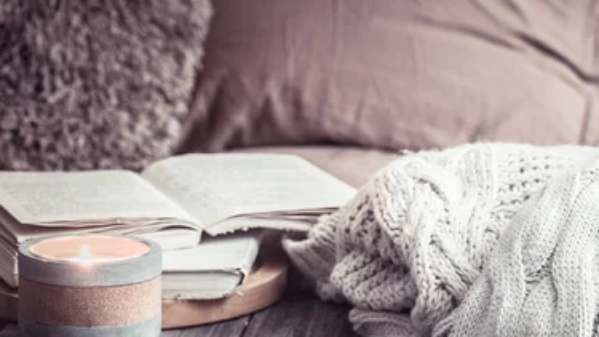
(1) From this vantage point, how far off is the book page at pixel column 246, row 186 in meters?
Solution: About 1.31 m.
(2) From this vantage point, how far off is the candle holder in meters?
Solution: About 1.15 m.
(3) From this vantage point, how far off is the white wax candle at pixel column 90, row 248 in meters?
Solution: About 1.18 m.
(4) From this vantage point, how far off is the surface at column 55, row 243 in meters?
Solution: About 1.18 m.
(5) From this vantage point, how far off is the surface at column 206, row 194 in meters?
Solution: About 1.30 m.
(6) From this vantage point, how far off is the surface at column 227, row 229 in meters?
Solution: About 1.25 m.
(7) Give the depth of the surface at column 465, row 66 relative to the camera. Give it in meters.
Solution: About 1.52 m.
